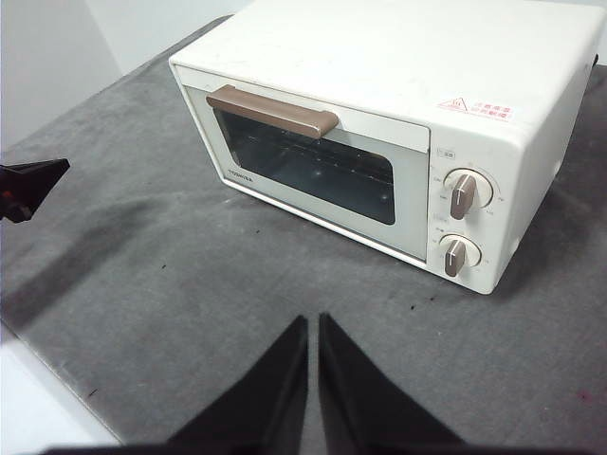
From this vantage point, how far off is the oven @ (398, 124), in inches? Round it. 13 inches from the camera.
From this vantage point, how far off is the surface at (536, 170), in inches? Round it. 13 inches from the camera.
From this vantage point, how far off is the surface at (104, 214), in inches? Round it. 24 inches from the camera.
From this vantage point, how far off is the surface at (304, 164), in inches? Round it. 21 inches from the camera.
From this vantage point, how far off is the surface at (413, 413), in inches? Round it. 3 inches from the camera.
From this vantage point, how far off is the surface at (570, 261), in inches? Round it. 17 inches from the camera.
